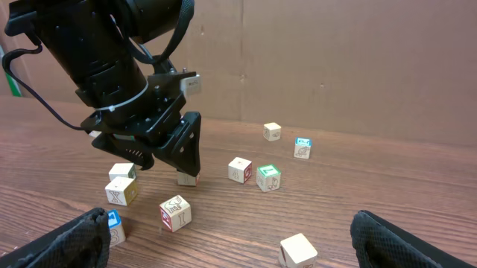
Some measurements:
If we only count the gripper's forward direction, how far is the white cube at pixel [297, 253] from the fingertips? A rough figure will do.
Around 11 centimeters to go.
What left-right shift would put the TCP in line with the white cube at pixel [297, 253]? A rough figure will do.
Estimate: 6 centimeters to the right.
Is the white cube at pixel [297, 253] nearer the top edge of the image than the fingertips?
No.
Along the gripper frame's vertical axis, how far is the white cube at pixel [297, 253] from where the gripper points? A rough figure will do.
Shift 15 centimeters down.
